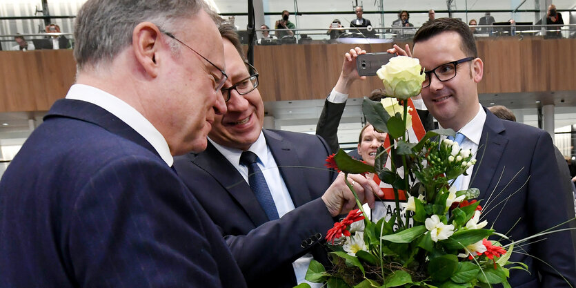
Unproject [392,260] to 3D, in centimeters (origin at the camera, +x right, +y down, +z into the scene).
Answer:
(22, 25, 97)

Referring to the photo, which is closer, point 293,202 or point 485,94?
point 293,202

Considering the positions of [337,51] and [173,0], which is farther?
[337,51]

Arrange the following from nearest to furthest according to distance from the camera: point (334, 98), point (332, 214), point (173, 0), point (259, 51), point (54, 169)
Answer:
point (54, 169) < point (173, 0) < point (332, 214) < point (334, 98) < point (259, 51)

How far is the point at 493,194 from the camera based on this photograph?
58.7 inches

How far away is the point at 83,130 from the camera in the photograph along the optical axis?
0.70m

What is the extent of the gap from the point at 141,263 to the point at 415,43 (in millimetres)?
1415

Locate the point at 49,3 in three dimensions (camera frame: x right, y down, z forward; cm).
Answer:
(-480, -282, 916)

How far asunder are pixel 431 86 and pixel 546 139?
0.43 m

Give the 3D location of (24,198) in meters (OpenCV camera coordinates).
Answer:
(-0.38, 0.08, 0.66)

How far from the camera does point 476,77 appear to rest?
168 cm

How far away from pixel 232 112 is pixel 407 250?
0.67 metres

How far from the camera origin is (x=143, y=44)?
2.61ft

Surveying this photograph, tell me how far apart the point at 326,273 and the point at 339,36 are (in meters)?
8.33

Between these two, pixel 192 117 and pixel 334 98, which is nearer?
pixel 192 117

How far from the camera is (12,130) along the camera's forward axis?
31.2 ft

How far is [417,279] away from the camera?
37.1 inches

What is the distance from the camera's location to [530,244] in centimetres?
153

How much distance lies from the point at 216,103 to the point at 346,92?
881 millimetres

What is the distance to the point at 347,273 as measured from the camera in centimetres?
100

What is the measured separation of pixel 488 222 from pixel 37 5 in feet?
33.2

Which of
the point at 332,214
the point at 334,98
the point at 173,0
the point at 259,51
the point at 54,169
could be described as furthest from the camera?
the point at 259,51

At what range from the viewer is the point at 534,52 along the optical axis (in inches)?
368
